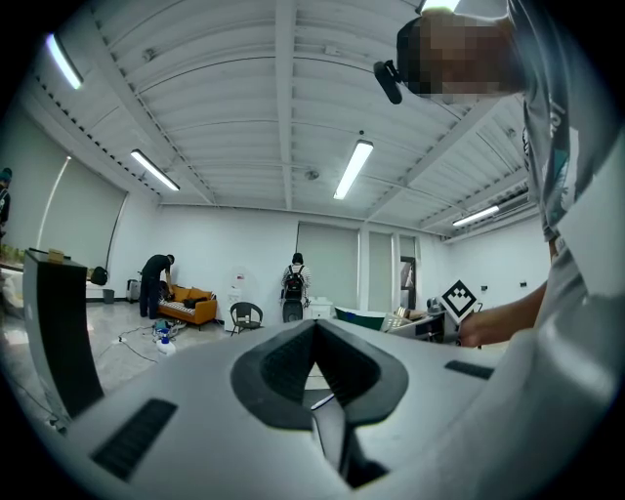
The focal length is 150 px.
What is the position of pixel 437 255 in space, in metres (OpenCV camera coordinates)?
(3.812, 0.158, 3.744)

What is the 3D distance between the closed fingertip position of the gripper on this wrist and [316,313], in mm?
2668

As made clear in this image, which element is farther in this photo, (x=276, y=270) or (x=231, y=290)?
(x=276, y=270)

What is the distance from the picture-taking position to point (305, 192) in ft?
9.314

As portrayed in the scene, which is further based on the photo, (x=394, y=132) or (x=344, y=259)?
(x=344, y=259)

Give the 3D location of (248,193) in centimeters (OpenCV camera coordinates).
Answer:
(-140.8, -122.4, 293.4)

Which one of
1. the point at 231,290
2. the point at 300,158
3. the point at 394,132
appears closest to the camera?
the point at 394,132

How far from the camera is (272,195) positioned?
301.8 cm

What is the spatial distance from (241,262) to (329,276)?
1993 mm

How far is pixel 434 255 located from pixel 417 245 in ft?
2.200

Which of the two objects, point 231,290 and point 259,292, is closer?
point 231,290

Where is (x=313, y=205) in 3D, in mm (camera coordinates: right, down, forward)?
(9, -1007, 3237)

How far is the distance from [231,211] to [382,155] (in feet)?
10.754

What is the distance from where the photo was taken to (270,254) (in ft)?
10.381

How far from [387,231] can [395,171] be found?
6.610 feet

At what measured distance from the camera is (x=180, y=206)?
9.867ft

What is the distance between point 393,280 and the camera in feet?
11.579

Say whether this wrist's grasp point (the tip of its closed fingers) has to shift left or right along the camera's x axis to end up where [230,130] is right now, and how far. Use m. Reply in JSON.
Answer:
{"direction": "left", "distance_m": 1.040}

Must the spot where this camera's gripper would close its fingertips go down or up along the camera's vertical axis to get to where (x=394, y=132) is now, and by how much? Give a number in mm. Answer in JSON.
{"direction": "up", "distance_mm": 1437}

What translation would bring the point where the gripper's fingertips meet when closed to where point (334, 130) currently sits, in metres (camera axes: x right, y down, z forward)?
(0.235, -1.450, 1.322)

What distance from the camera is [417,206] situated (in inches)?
112.43

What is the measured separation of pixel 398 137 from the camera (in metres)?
1.375

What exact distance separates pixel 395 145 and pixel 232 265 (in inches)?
140.54

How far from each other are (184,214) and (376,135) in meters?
4.357

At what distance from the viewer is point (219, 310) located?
2746 millimetres

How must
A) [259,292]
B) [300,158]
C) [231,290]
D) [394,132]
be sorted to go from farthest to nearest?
[259,292] → [231,290] → [300,158] → [394,132]

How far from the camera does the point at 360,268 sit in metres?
3.408
